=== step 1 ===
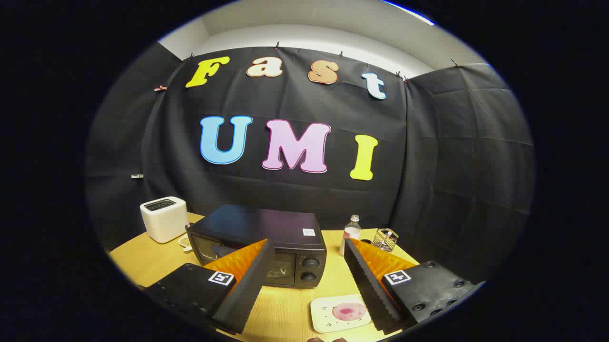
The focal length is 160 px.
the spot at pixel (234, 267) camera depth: 8.2 cm
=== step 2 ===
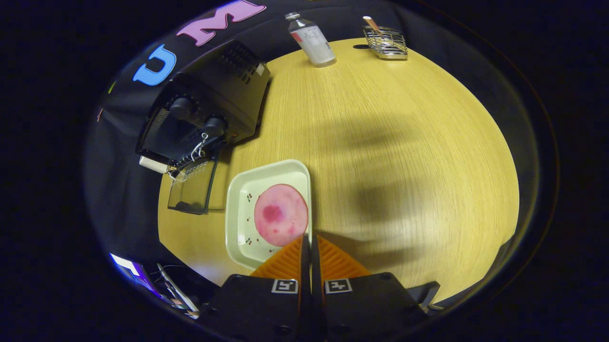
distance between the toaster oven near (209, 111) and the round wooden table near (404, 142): 27.0 cm
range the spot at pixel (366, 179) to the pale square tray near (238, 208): 19.5 cm
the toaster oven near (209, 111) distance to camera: 17.1 cm
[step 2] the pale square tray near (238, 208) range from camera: 22.6 cm
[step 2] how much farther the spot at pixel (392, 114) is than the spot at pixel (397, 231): 4.4 cm
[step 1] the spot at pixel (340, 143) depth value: 89.5 cm
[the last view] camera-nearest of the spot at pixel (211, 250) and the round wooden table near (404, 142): the round wooden table near (404, 142)
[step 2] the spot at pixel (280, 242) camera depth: 17.5 cm
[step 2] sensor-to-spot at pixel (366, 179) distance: 17.6 cm
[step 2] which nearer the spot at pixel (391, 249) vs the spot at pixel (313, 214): the spot at pixel (391, 249)
